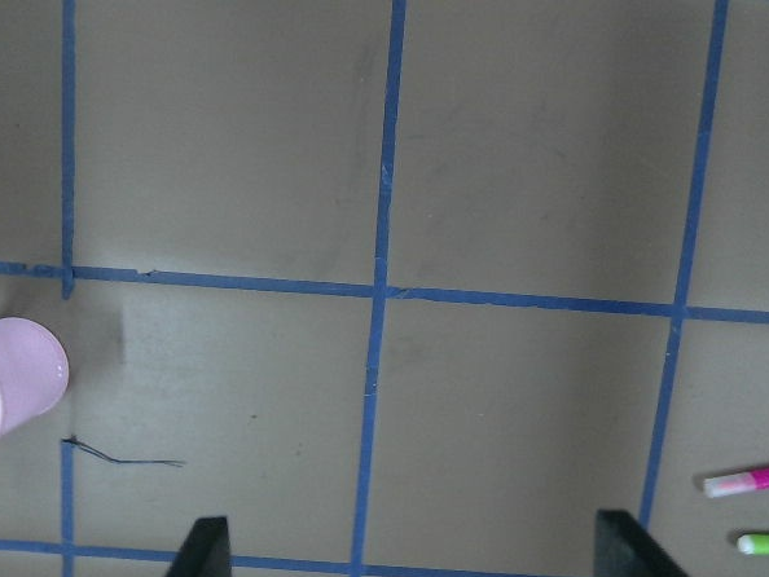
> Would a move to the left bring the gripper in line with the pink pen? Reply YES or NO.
NO
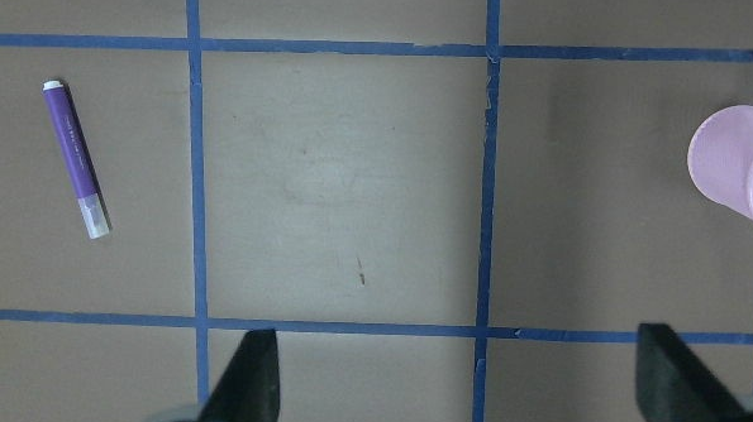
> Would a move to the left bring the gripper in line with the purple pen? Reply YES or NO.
YES
